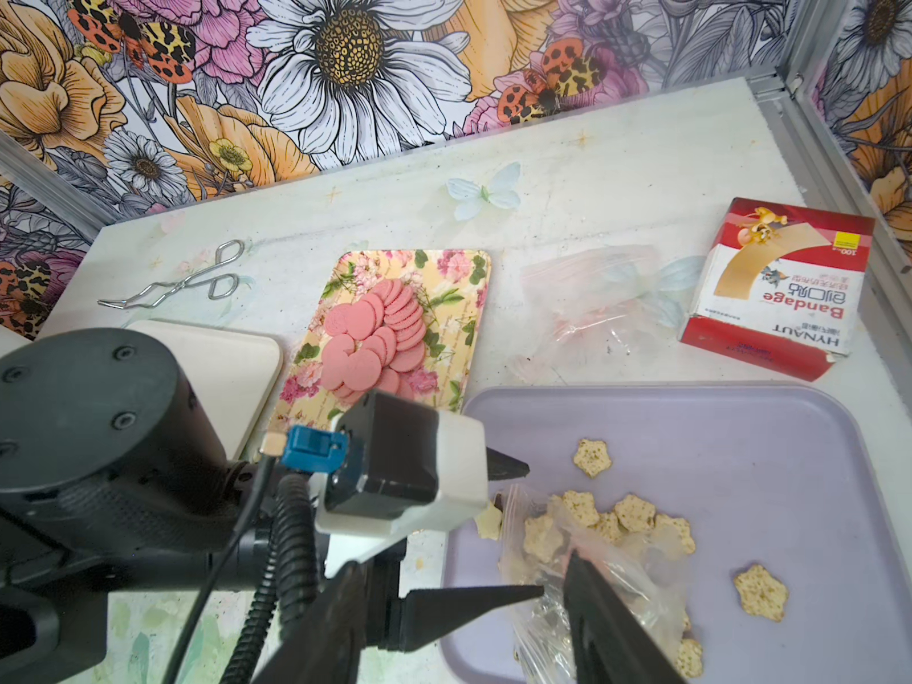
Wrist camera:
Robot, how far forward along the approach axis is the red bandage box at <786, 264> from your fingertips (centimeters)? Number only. 26.2
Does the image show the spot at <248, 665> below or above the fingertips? Below
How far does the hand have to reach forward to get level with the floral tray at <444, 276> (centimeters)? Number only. 38.6
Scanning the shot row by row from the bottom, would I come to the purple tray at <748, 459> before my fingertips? No
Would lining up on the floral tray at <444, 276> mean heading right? No
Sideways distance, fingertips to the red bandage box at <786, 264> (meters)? 0.268 right
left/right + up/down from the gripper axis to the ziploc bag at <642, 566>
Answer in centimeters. 12.8 right / 16.7 down
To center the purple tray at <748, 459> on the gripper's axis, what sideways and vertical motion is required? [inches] 8.6 right / 4.5 down
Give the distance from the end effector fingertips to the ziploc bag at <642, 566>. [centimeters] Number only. 24.6
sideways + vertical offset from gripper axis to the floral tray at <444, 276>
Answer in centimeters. 3.1 left / 3.6 down
